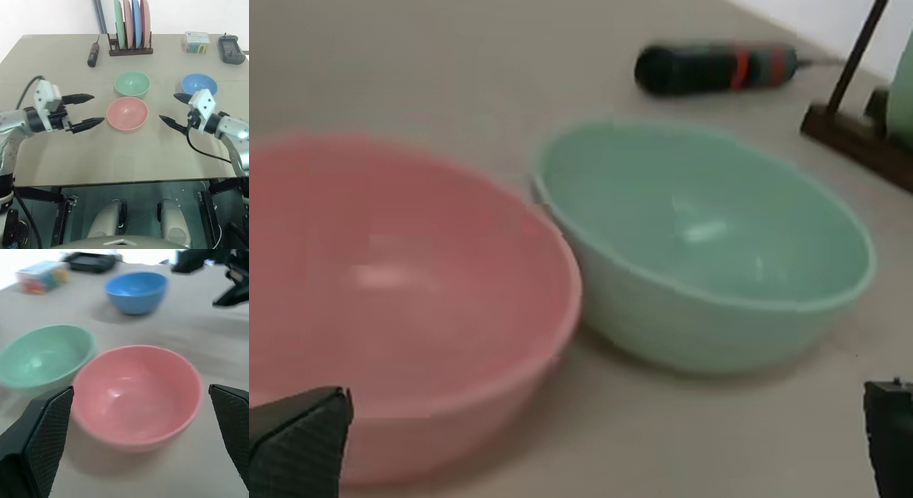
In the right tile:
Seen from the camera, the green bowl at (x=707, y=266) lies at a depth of 33.5 cm.
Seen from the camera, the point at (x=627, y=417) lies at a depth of 25.3 cm.
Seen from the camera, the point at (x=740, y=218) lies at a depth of 34.8 cm.
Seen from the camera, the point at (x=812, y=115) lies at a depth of 52.5 cm.
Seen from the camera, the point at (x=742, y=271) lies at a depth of 33.7 cm.
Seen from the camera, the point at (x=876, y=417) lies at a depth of 9.9 cm.
